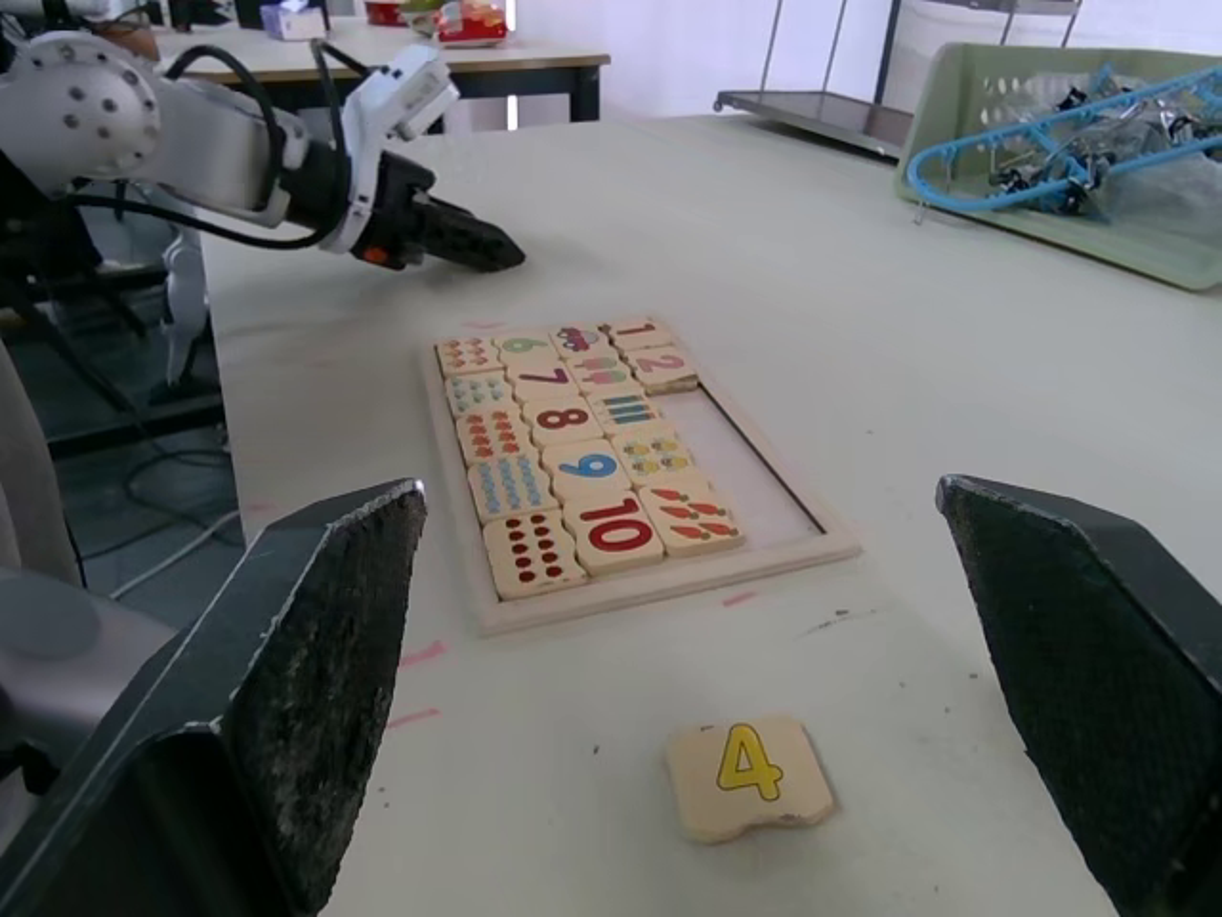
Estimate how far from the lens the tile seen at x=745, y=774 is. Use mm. 179 mm
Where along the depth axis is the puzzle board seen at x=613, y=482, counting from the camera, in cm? 27.6 cm
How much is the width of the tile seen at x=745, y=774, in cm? 2.5 cm
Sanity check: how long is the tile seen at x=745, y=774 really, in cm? 3.6 cm
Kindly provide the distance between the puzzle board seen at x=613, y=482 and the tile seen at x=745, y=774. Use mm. 122 mm
